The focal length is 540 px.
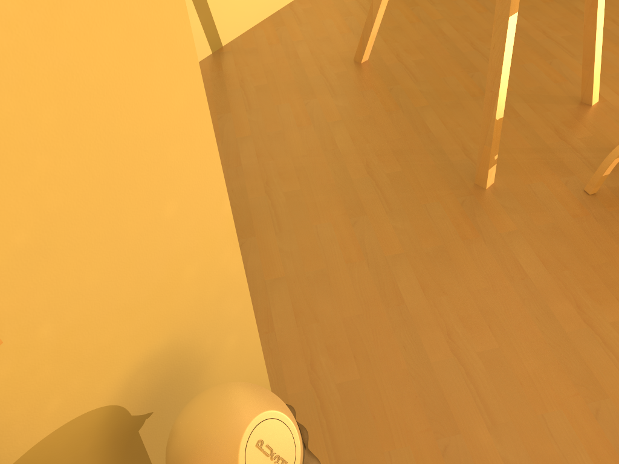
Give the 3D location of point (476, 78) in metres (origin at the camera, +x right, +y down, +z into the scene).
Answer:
(0.77, -0.70, 2.46)

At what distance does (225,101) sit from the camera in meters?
2.44

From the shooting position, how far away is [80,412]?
80 cm

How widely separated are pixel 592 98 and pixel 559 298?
3.59 ft

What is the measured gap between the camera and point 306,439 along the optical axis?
0.91 metres

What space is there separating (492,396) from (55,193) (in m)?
1.14

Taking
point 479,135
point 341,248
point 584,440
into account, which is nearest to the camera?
point 584,440

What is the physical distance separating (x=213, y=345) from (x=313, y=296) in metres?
0.59

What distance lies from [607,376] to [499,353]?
265 millimetres

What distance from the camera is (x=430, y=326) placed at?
4.96ft

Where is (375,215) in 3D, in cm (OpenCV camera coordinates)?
(23, -6, 185)

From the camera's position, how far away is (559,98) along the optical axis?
2.30 metres

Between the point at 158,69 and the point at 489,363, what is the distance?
3.73 ft

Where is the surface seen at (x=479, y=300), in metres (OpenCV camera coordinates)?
(0.50, 0.20, 1.56)

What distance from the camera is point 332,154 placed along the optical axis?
6.93ft

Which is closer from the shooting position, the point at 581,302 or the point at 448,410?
the point at 448,410

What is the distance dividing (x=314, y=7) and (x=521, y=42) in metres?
1.19

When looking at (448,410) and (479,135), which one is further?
(479,135)

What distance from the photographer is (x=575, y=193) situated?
1868 millimetres

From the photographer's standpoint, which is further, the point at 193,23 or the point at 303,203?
the point at 193,23

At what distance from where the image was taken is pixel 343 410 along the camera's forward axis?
1349 millimetres

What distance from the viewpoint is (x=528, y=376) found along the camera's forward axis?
1386 millimetres

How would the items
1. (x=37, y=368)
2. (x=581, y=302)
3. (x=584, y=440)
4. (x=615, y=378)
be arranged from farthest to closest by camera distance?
(x=581, y=302), (x=615, y=378), (x=584, y=440), (x=37, y=368)
